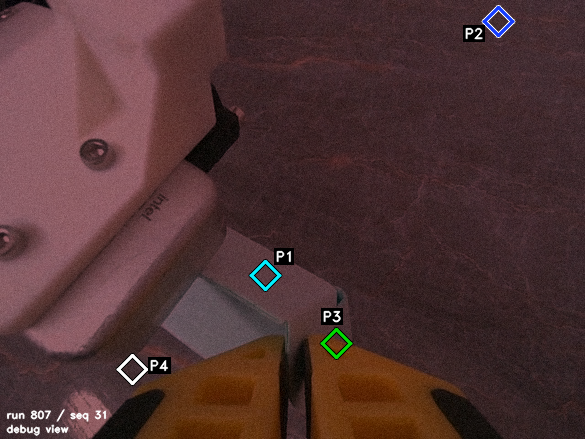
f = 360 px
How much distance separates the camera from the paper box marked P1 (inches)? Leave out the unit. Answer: 4.2
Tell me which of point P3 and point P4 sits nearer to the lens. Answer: point P3
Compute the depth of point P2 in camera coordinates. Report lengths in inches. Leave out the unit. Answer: 12.2
